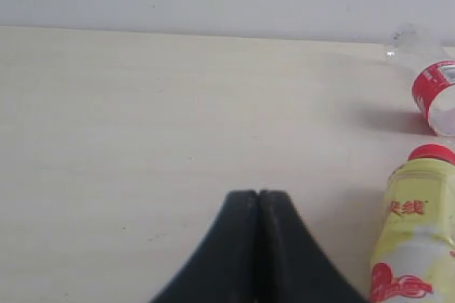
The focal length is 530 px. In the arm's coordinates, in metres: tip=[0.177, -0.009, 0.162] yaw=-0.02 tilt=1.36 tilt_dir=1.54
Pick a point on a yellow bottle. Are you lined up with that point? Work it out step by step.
Yellow bottle: pixel (427, 253)
Going straight down, the gripper lands: below the image
Error right in the image ~ 0.109 m
Error up in the image ~ 0.125 m
Image right, in the arm's axes = (cos(yaw), sin(yaw)) = (cos(-0.02), sin(-0.02)) = (1.000, -0.020)
Image up, in the arm's axes = (-sin(yaw), cos(yaw)) = (0.020, 1.000)
Move = error right * image right + error up * image up = 0.109 * (1.000, -0.020) + 0.125 * (0.020, 1.000) = (0.112, 0.123) m
New position = tip + move = (0.177, -0.009) + (0.112, 0.123) = (0.289, 0.114) m
Distance to move = sqrt(0.112**2 + 0.123**2) = 0.166 m
Lined up (within 0.02 m)? 0.166 >= 0.02, so no
